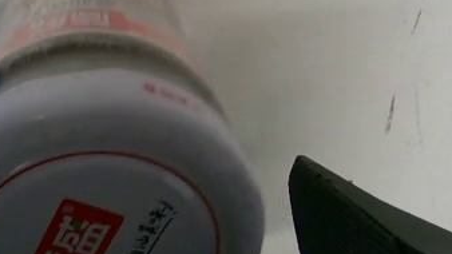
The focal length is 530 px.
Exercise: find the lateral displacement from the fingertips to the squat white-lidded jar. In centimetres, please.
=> 0.4 cm to the left
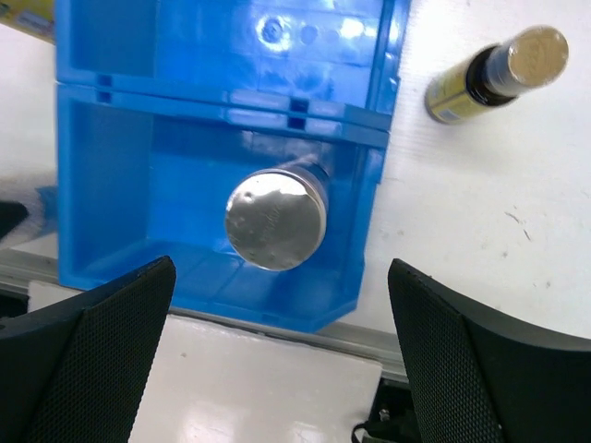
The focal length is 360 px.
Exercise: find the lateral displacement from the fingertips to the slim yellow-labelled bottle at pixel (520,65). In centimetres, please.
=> 11.7 cm to the right
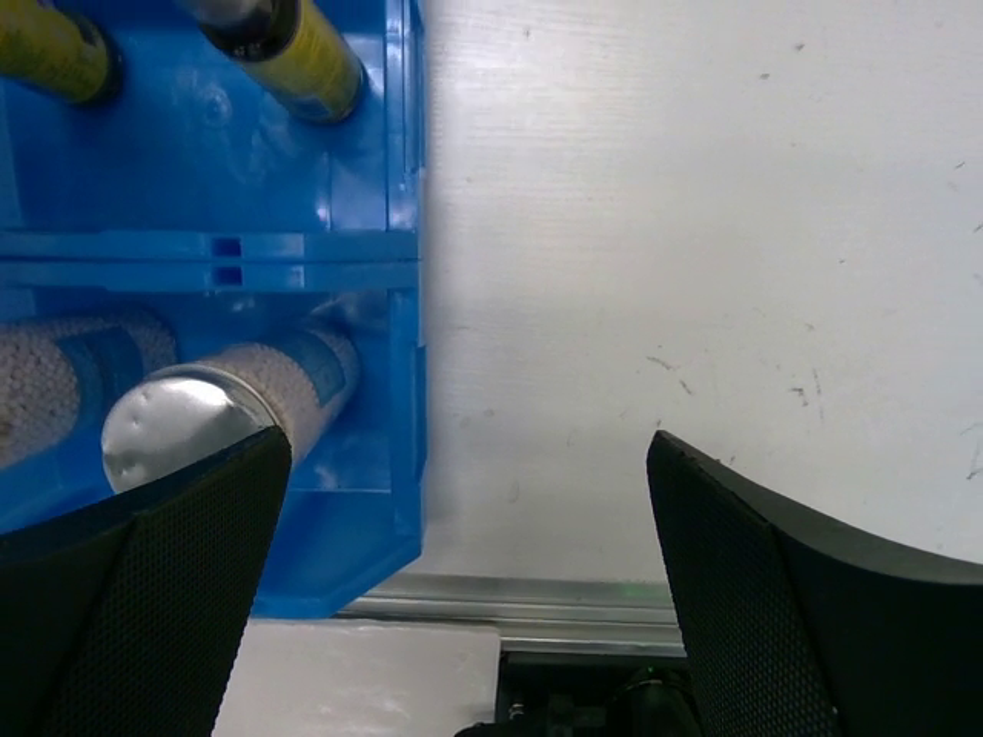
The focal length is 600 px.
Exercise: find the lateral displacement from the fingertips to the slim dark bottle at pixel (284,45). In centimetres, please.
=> 6.9 cm to the left
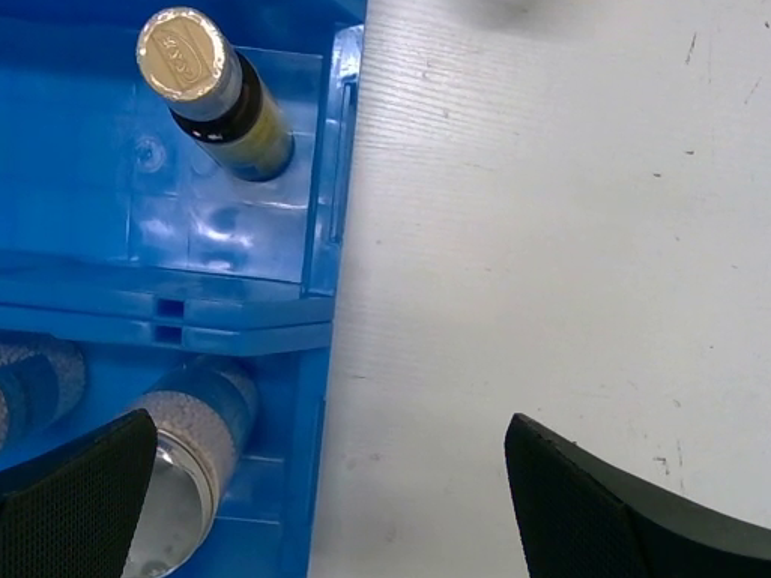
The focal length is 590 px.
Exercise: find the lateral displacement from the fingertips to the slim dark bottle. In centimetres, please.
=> 3.8 cm to the left
